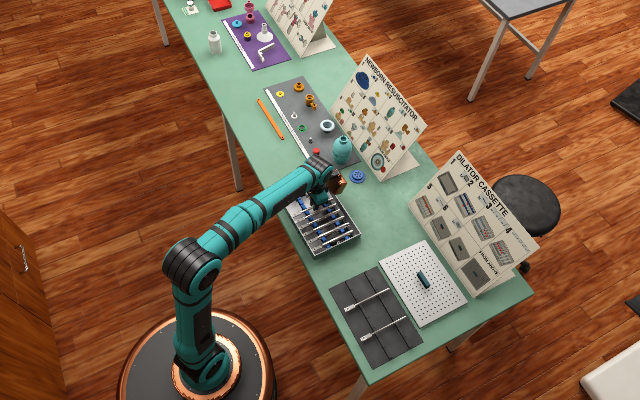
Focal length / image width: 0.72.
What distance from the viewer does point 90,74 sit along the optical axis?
10.531ft

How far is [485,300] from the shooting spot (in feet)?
5.280

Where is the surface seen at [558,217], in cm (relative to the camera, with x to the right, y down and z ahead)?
(108.4, 8.0, 211.8)

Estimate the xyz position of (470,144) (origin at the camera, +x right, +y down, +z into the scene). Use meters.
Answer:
(0.985, -0.363, 3.049)

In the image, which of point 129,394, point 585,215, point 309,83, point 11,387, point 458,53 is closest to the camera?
point 11,387

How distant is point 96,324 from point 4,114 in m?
1.627

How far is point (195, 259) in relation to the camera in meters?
1.135

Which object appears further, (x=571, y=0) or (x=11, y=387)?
(x=571, y=0)

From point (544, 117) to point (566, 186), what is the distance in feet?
1.878

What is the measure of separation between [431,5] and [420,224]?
2715mm

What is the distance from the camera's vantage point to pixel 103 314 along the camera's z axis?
2.337 m

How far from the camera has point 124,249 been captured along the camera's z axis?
2.530 m

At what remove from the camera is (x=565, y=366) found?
2.316 metres

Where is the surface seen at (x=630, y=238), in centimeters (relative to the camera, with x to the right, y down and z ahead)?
(181.9, 22.6, 273.0)

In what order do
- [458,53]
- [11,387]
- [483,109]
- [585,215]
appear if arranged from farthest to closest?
[458,53], [483,109], [585,215], [11,387]

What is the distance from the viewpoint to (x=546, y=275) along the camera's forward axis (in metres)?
2.576

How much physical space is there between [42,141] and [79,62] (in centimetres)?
71.2

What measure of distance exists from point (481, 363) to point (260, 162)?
4.845 ft

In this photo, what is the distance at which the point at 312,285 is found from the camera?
2475 millimetres

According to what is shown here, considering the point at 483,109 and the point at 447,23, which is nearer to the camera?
the point at 483,109

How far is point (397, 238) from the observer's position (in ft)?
5.646

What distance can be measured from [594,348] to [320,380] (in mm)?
1407

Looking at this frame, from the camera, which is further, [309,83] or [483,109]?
[483,109]
